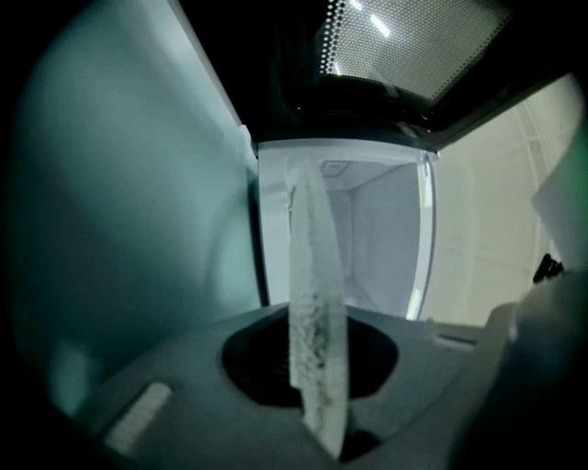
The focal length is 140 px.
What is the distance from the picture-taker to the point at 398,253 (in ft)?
0.615

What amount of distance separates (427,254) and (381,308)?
0.129 m

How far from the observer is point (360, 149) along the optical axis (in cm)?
15.0

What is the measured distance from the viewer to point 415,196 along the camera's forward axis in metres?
0.158

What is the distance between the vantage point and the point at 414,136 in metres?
0.117

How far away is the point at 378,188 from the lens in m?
0.231

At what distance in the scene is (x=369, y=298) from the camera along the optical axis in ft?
0.840

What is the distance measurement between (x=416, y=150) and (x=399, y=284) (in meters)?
0.197

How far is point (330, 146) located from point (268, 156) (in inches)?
2.88

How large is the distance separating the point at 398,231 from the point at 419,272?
0.222 ft

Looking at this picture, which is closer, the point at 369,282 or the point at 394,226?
the point at 394,226

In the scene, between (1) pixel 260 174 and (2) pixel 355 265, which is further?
(2) pixel 355 265

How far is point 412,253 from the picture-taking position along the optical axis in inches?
6.54

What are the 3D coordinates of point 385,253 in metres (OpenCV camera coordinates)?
(0.151, 0.037, 0.220)

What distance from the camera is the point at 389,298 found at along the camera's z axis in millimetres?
201

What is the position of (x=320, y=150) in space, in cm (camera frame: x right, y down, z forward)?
(2.5, -9.7, 14.9)

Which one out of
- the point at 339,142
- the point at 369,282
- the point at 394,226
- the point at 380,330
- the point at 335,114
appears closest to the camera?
the point at 380,330
